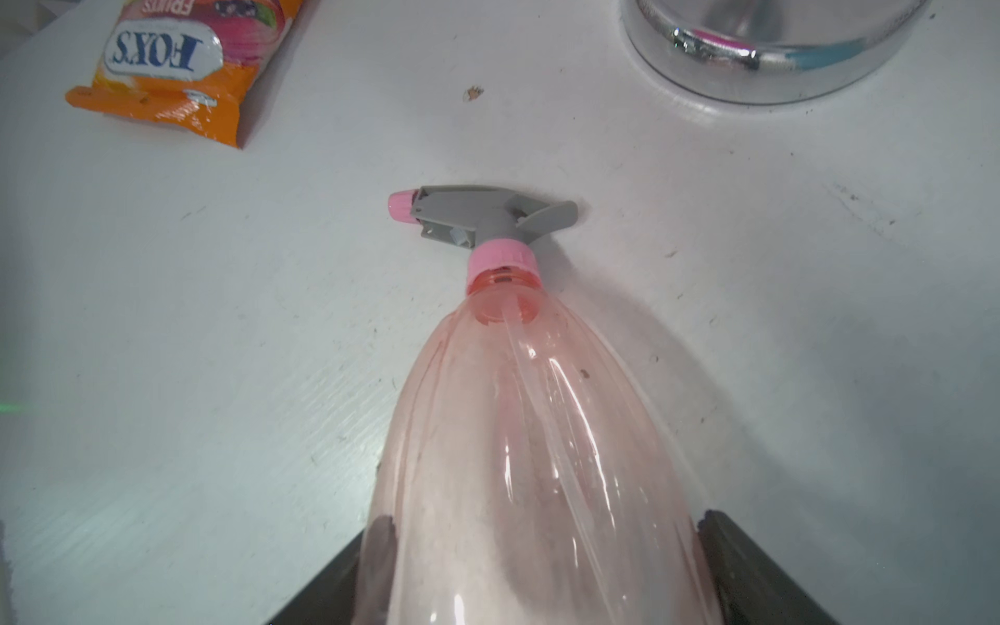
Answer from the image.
Operator: Looking down the gripper's axis, how far ahead of the tips is the colourful snack packet?
Robot: 18.3 centimeters
Operator: Which way to the colourful snack packet from the tool tip, left or right?
Robot: left
